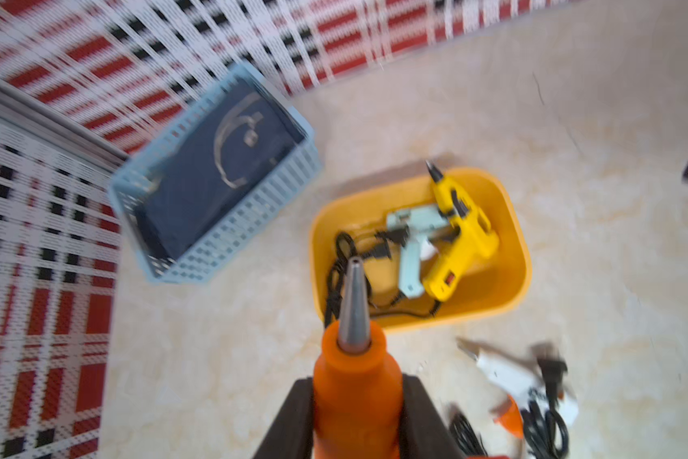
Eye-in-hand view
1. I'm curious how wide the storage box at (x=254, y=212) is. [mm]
292 millimetres.
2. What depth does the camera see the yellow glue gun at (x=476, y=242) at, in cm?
32.9 centimetres.
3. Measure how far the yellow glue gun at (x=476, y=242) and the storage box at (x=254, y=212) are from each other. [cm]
30.4 centimetres.
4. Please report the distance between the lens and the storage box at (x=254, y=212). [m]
0.401 metres.
